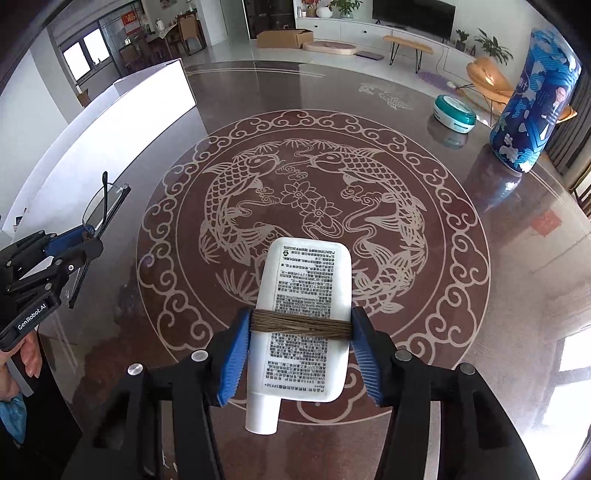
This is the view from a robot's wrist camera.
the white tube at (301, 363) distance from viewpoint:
10.1cm
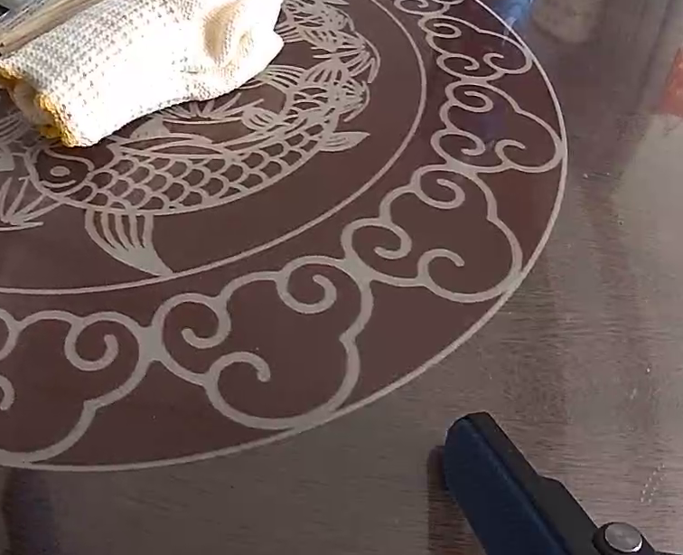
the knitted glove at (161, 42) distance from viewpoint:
16.3cm
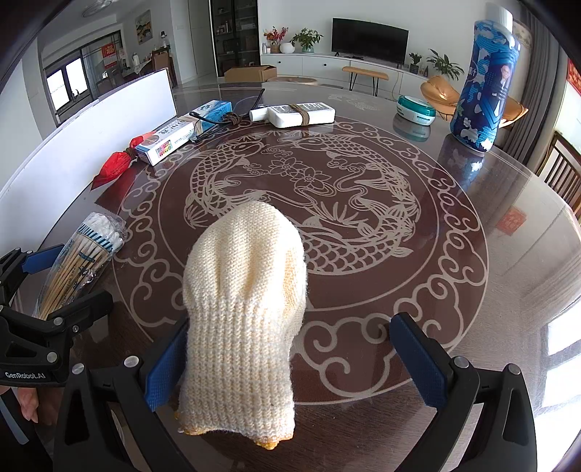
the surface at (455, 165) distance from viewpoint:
22.0cm
